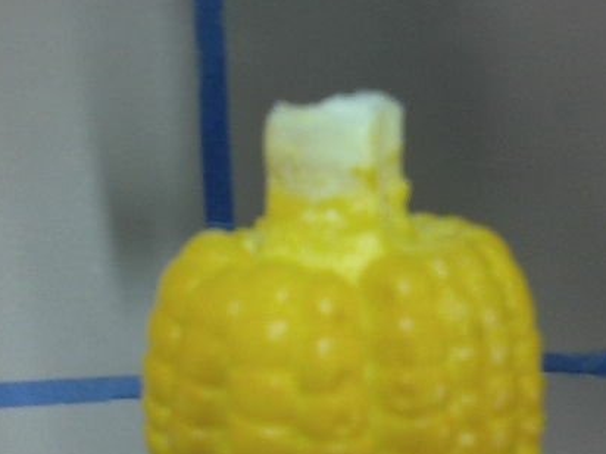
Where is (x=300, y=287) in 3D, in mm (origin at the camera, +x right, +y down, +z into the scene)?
(0, 9, 96)

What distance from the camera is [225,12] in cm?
21.9

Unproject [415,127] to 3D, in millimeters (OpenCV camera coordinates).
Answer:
(37, -33, 232)

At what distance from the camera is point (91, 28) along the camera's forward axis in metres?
0.217

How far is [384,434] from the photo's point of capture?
3.74 inches

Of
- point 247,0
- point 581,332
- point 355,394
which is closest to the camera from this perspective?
point 355,394

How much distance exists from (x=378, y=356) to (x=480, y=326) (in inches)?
0.65

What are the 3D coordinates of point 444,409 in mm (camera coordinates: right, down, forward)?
(19, 25, 95)

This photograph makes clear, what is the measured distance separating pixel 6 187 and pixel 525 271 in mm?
181

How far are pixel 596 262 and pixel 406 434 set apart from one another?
6.89 inches

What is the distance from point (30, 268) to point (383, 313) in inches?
6.66

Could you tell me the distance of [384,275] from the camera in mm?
98

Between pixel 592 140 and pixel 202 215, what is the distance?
134mm

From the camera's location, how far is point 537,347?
111mm

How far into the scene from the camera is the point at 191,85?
222 mm

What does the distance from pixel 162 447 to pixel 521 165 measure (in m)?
0.174

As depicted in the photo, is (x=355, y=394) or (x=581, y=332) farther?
(x=581, y=332)

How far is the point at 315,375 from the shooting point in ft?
0.304

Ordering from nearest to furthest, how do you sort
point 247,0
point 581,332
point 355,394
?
point 355,394
point 247,0
point 581,332

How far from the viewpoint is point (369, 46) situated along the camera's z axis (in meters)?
0.226

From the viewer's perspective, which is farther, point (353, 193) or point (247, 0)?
point (247, 0)

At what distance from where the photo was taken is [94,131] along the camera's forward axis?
0.729ft
